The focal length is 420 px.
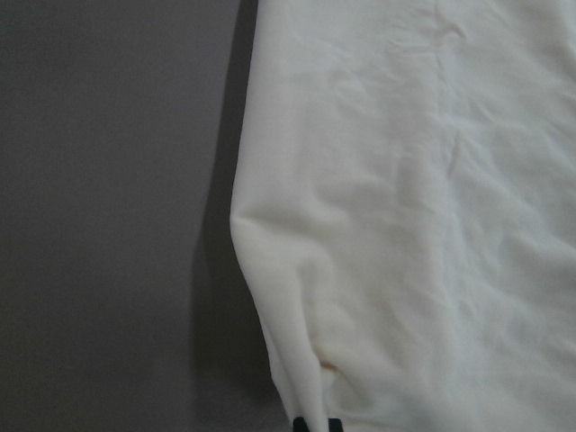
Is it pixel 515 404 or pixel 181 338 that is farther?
pixel 515 404

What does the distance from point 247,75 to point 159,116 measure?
0.143 ft

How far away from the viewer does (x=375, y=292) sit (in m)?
0.175

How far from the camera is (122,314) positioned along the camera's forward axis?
158 mm

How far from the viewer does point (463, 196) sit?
199mm

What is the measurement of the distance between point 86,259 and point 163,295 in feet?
0.103

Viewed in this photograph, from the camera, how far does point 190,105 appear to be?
178 millimetres

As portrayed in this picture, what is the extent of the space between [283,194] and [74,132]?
0.280 feet

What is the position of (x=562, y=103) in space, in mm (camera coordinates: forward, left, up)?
(220, -144, 61)

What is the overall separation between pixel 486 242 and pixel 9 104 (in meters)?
0.212

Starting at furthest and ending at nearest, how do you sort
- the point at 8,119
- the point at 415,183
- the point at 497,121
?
the point at 497,121 → the point at 415,183 → the point at 8,119

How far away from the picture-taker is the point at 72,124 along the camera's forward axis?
0.163 m

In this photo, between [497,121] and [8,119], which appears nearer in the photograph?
[8,119]

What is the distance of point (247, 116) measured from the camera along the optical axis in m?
0.178

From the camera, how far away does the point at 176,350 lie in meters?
0.162

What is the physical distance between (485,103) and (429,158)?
51 millimetres

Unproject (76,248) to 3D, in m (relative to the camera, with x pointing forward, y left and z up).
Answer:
(0.157, 0.079, -0.011)

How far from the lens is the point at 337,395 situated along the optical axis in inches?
6.23

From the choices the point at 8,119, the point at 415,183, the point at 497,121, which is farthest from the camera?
the point at 497,121

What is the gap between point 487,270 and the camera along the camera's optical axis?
199 millimetres

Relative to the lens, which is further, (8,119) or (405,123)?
(405,123)

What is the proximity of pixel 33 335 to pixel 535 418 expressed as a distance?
22.0cm

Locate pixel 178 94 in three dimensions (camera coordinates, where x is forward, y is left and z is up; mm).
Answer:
(177, 46, 53)
